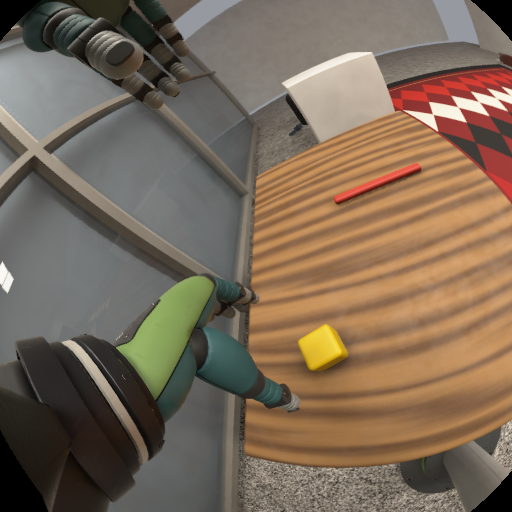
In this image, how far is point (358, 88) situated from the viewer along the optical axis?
3.885 ft

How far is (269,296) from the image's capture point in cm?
46.3

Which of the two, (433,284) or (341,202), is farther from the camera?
(341,202)

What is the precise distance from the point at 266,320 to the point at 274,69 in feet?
23.878

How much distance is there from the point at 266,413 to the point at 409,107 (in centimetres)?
297.5

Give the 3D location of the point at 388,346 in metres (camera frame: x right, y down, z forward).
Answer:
(0.216, 0.147, 0.256)

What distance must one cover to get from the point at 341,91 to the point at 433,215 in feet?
5.600

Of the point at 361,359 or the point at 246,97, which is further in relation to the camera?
the point at 246,97

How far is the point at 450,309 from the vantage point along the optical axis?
21.1 centimetres

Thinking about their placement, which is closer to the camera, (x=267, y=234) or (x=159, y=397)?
(x=159, y=397)

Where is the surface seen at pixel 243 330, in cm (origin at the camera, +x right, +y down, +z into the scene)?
(-8.3, 49.3, 127.0)

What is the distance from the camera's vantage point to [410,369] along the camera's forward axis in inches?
8.35

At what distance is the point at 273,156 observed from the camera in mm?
2606

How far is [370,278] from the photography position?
0.337 metres

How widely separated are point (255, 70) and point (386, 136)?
6819mm

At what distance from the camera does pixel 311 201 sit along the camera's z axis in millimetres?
542

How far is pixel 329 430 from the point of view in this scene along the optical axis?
230 mm

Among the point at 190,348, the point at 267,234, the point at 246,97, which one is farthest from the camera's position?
the point at 246,97

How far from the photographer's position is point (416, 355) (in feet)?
0.713

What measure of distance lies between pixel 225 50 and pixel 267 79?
67.90 inches

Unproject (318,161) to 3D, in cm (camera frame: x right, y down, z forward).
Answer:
(21.6, -32.7, 62.1)

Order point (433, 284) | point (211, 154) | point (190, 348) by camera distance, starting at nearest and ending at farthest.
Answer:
point (190, 348) < point (433, 284) < point (211, 154)

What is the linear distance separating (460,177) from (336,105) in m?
1.625
